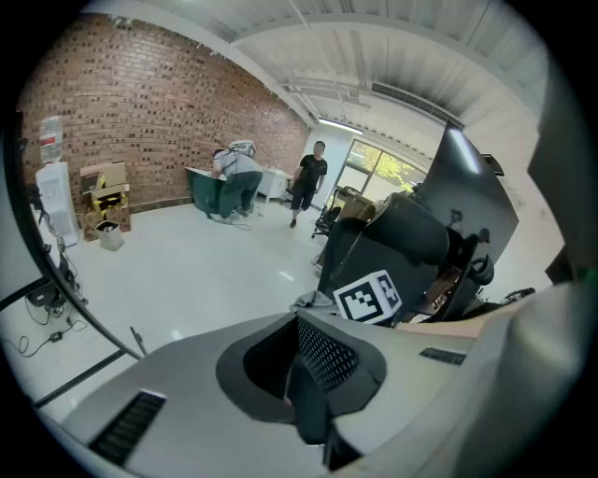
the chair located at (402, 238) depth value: 0.43 m
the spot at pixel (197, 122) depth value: 1.33 m
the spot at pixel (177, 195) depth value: 1.61 m
